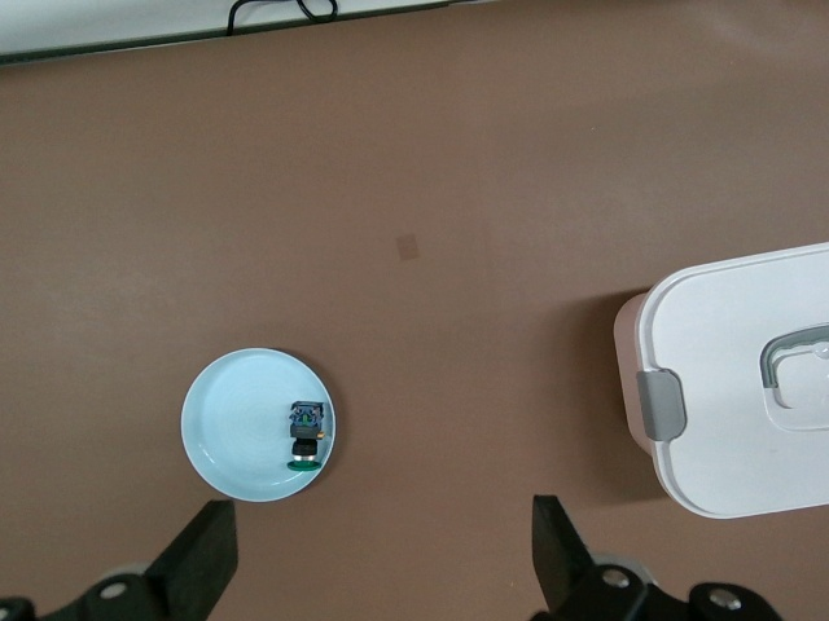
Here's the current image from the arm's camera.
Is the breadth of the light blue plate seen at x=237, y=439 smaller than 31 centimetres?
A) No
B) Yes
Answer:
B)
